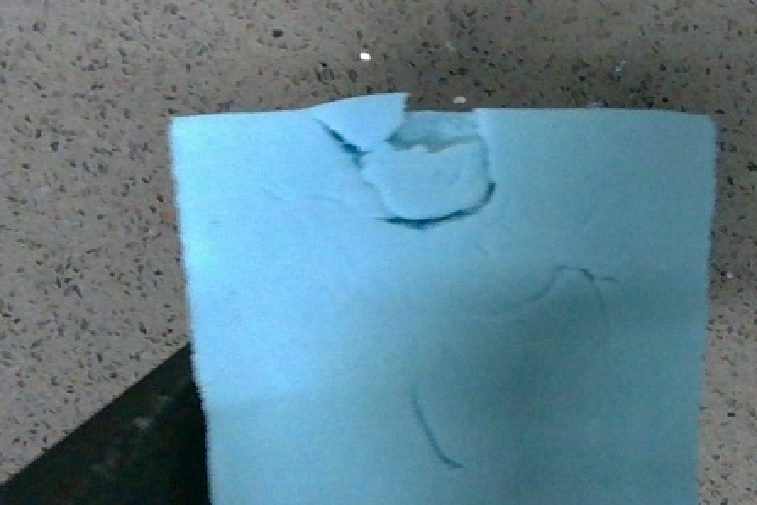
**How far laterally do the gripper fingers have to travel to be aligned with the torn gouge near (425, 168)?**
0.014 meters left

